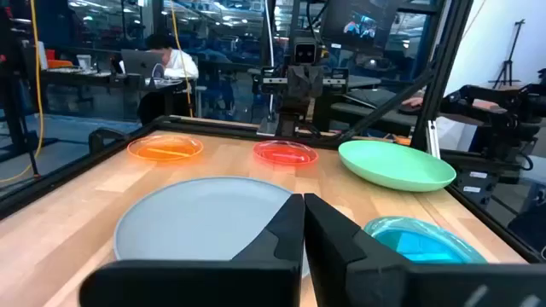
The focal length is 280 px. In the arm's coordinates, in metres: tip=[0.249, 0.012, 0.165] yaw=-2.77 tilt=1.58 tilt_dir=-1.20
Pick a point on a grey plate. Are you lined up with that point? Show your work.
Grey plate: pixel (205, 217)
Spot straight below the gripper: below the picture
Error right in the picture ≈ -0.091 m
Error up in the picture ≈ 0.245 m
Picture right, in the arm's axes = (cos(yaw), sin(yaw)) = (cos(-2.77), sin(-2.77)) = (-0.932, -0.363)
Picture up, in the arm's axes = (-sin(yaw), cos(yaw)) = (0.363, -0.932)
Move = error right × picture right + error up × picture up = -0.091 × (-0.932, -0.363) + 0.245 × (0.363, -0.932) = (0.174, -0.195) m
New position = tip + move = (0.249, 0.012) + (0.174, -0.195) = (0.423, -0.183) m
Length of the move = √(0.174² + (-0.195)²) = 0.261 m
Lined up (within 0.02 m)? 0.261 ≥ 0.02, so no
